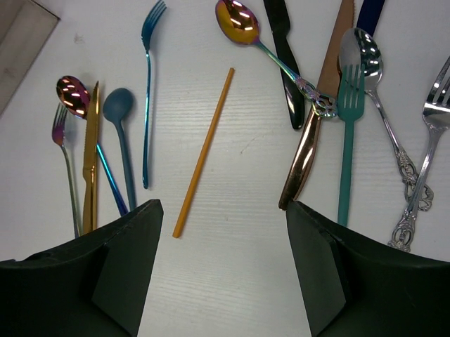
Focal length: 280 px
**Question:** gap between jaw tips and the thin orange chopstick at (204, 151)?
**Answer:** 14.6 cm

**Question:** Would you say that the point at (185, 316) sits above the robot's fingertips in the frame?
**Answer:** no

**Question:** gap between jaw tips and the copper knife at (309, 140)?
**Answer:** 13.9 cm

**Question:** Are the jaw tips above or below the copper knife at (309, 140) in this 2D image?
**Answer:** below

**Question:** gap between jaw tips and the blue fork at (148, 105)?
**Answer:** 20.7 cm

